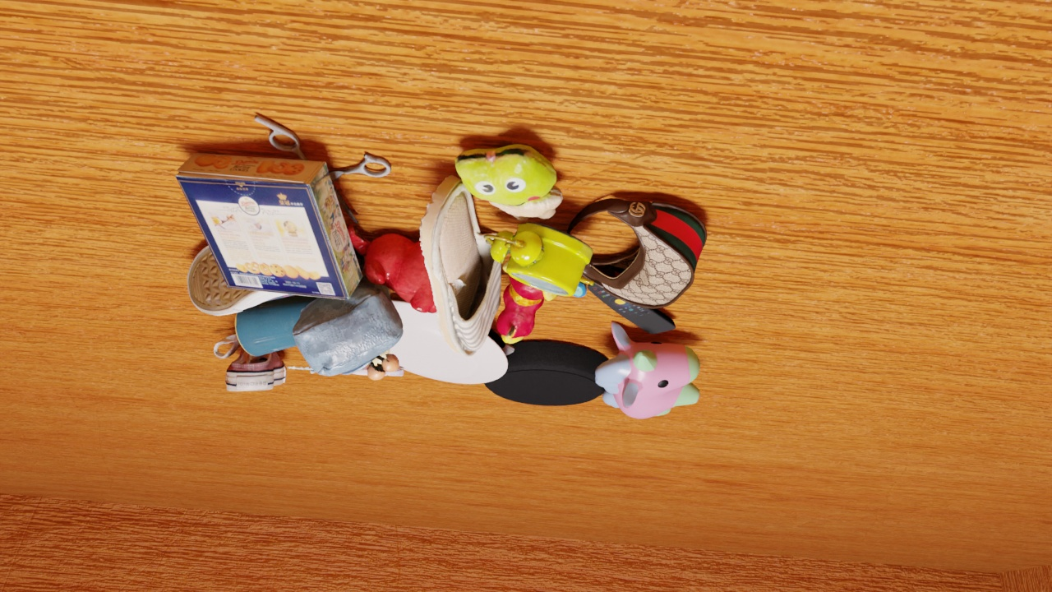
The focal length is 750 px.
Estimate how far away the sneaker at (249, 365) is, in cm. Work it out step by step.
Opposite edges: (215, 356), (281, 356)
True span parallel to the image plane: about 9.8 cm
Span in the image = 281 - 215 = 66 px
Depth = focal length * true span / span in the image = 750 * 9.8 / 66 = 111.4 cm
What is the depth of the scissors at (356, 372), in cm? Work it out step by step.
Opposite edges: (286, 369), (404, 371)
True span parallel to the image plane: about 18.0 cm
Span in the image = sqrt((404 - 286)^2 + (371 - 369)^2) = 118 px
Depth = focal length * true span / span in the image = 750 * 18.0 / 118 = 114.4 cm
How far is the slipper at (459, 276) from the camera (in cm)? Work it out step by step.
Opposite edges: (443, 180), (481, 346)
True span parallel to the image plane: about 18.2 cm
Span in the image = sqrt((481 - 443)^2 + (346 - 180)^2) = 170 px
Depth = focal length * true span / span in the image = 750 * 18.2 / 170 = 80.3 cm
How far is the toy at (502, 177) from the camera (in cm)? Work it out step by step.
Opposite edges: (457, 175), (557, 175)
True span parallel to the image plane: about 9.4 cm
Span in the image = 557 - 457 = 100 px
Depth = focal length * true span / span in the image = 750 * 9.4 / 100 = 70.5 cm
